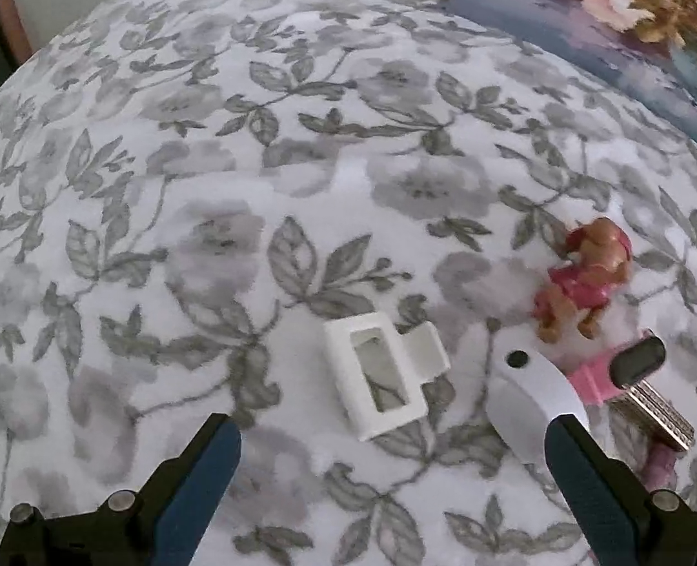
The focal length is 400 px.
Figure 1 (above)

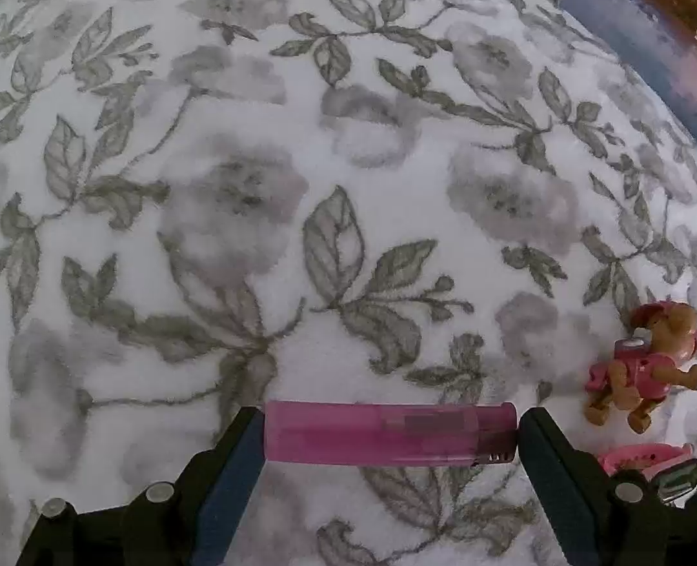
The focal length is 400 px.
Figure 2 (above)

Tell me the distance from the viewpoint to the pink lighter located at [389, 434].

approx. 0.112 m

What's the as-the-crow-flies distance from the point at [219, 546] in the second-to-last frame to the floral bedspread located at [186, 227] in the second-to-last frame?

approx. 0.178 m

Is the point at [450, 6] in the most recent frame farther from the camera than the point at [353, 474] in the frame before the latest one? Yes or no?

yes

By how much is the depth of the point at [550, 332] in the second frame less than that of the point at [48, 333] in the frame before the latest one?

0.026 m

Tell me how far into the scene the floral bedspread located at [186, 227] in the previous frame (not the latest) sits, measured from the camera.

approx. 0.227 m

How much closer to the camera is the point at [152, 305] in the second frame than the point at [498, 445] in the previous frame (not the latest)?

0.031 m

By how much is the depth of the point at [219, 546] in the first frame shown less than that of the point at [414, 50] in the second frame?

0.056 m

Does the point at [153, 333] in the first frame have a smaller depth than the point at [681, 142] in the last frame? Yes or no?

yes

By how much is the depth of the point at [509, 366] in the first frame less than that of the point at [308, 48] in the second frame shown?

0.039 m

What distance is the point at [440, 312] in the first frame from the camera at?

approx. 0.207 m

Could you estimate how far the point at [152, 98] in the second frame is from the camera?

approx. 0.171 m

